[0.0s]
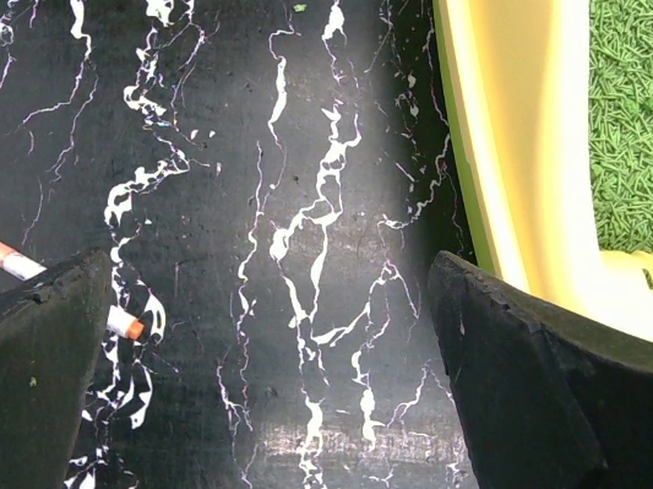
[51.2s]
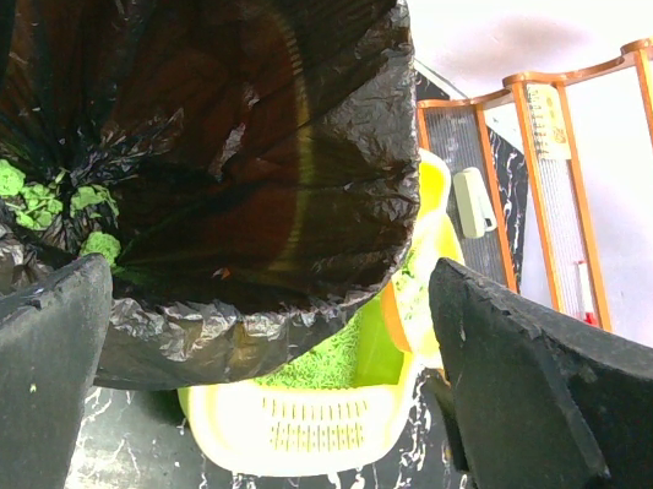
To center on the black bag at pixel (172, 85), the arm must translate left.
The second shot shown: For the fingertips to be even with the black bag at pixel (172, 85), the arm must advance 29.2 cm.
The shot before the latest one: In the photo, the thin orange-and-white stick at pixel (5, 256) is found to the left of the gripper.
